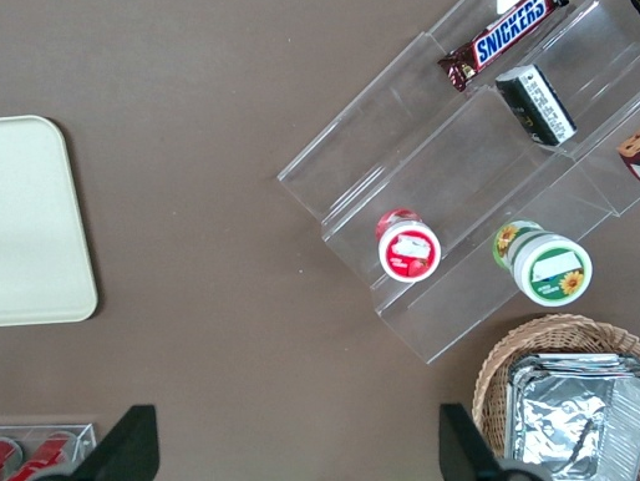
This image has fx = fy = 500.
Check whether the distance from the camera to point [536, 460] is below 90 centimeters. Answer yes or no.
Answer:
Yes.
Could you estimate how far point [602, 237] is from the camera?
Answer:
0.584 meters.
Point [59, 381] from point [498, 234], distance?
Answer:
0.587 meters.
